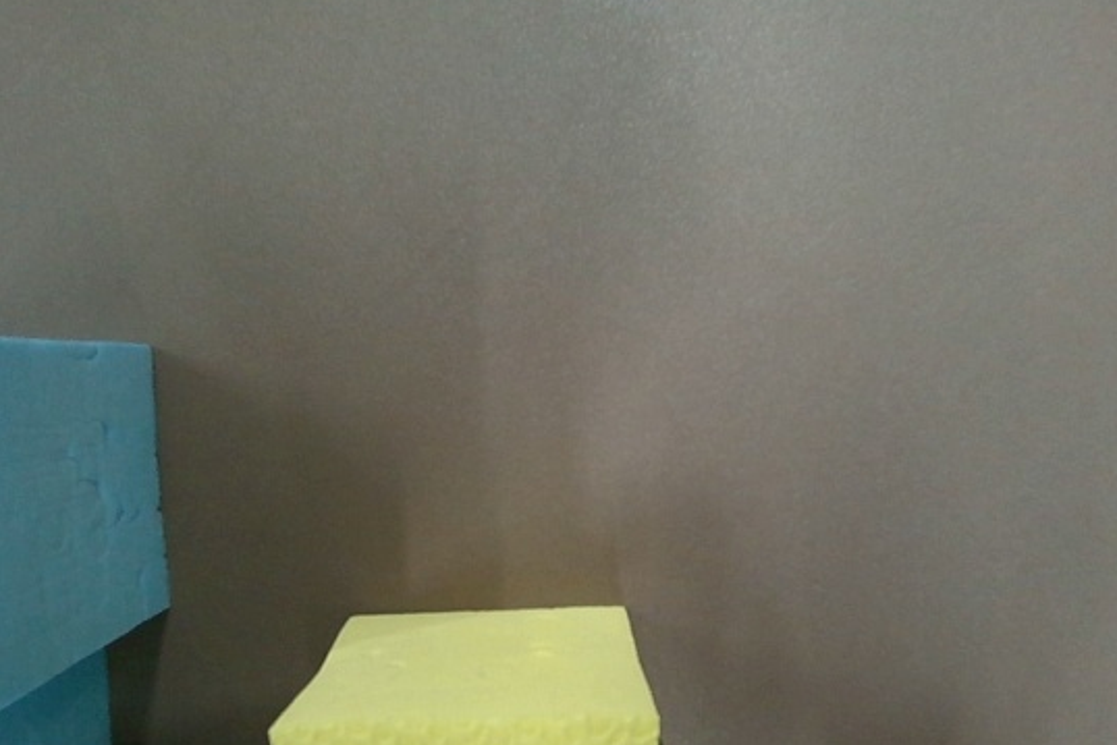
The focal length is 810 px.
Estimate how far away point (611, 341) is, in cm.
16.8
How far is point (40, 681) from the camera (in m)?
0.137
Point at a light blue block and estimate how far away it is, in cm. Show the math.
Position in the image: (13, 523)
Edges: (15, 341), (15, 698)
Apparent span = 698 − 341 = 357 px
Physical span ≈ 5.9 cm
Distance from the camera = focal length × physical span / apparent span = 810 × 5.9 / 357 = 13.4 cm
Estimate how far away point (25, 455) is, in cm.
13.4
